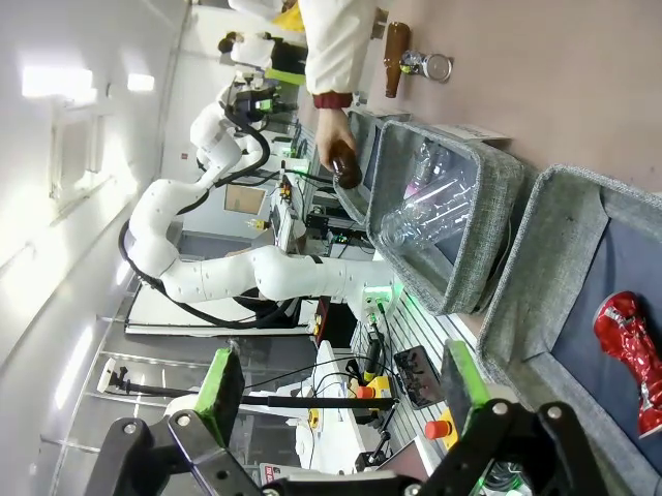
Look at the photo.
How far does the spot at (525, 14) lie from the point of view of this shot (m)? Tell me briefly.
It's 0.41 m away.

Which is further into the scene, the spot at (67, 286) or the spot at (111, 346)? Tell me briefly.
My answer is the spot at (111, 346).

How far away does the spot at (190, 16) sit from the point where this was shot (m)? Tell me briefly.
4.35 m from the camera.

